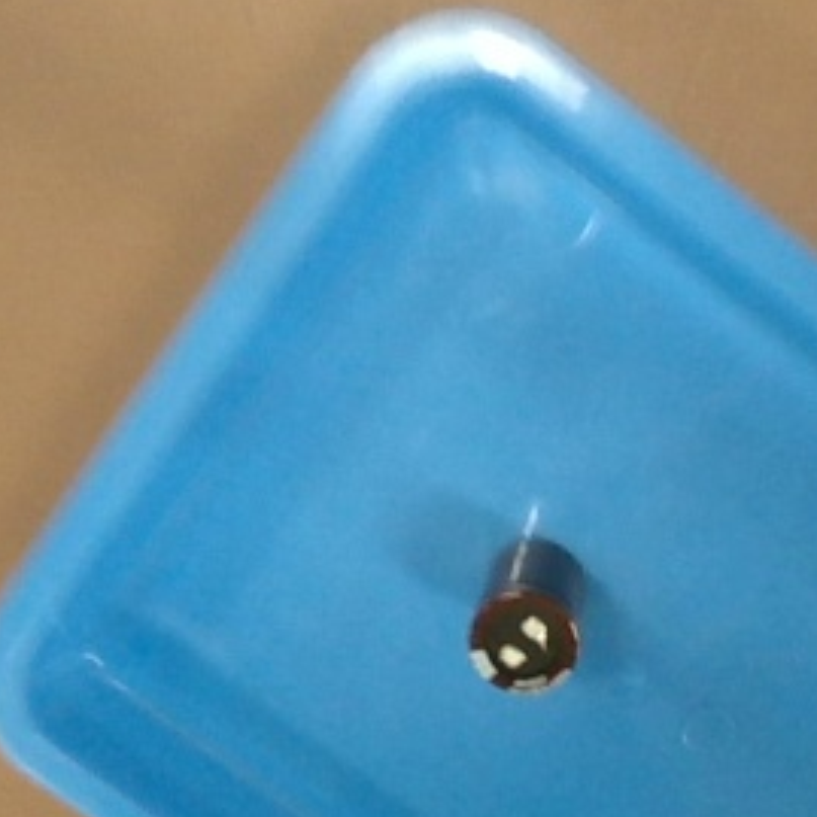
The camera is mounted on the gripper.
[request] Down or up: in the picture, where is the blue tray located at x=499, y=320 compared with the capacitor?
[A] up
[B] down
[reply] A
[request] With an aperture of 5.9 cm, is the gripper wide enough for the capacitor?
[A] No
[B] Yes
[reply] B
